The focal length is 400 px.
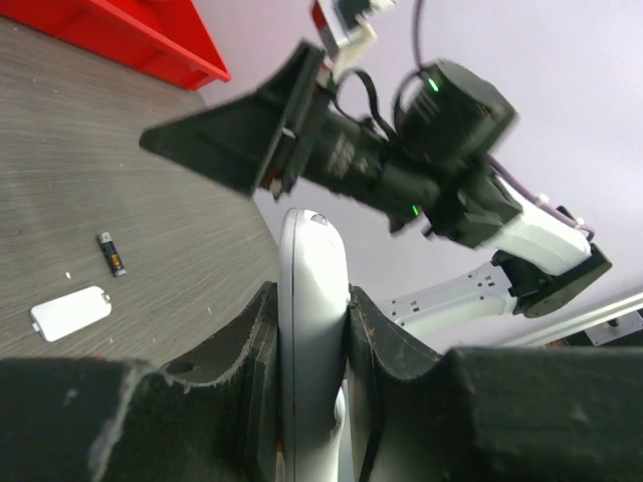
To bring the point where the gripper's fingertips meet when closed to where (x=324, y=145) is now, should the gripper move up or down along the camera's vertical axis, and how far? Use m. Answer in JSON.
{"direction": "up", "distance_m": 0.088}

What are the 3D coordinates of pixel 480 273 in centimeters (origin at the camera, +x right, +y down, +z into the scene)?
(20.7, 4.0, 51.5)

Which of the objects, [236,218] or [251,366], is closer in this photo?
[251,366]

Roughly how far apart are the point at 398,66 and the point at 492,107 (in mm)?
567

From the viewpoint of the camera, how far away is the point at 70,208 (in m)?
0.342

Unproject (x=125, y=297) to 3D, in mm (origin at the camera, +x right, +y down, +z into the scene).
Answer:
(-179, 49, 355)

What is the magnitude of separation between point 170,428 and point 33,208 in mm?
339

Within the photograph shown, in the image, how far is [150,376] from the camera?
0.038 metres

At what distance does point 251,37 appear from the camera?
78.7 centimetres

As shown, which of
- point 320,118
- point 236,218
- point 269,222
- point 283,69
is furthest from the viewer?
point 269,222

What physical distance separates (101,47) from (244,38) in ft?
1.250

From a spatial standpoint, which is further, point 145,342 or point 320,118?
point 145,342

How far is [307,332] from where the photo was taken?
10.3cm

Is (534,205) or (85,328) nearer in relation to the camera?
(85,328)

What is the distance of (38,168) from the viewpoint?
0.328 metres

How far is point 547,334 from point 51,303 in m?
0.856

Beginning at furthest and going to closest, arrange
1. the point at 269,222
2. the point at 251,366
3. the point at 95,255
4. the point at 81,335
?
the point at 269,222 > the point at 95,255 > the point at 81,335 > the point at 251,366

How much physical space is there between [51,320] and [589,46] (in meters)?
0.900

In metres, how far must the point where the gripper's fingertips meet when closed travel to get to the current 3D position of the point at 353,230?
0.686

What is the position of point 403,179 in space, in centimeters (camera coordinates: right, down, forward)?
(6.0, -4.8, 29.5)

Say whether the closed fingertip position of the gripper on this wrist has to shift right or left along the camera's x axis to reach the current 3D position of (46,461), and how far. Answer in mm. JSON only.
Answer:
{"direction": "left", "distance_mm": 17}

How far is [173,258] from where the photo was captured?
0.452 meters

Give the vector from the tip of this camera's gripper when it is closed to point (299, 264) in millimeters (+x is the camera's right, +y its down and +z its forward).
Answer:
(-3, -13, -47)

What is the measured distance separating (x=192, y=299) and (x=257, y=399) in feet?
1.305

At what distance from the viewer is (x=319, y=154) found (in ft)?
0.924

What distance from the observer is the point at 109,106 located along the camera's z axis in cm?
46.3

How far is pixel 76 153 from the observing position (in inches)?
14.91
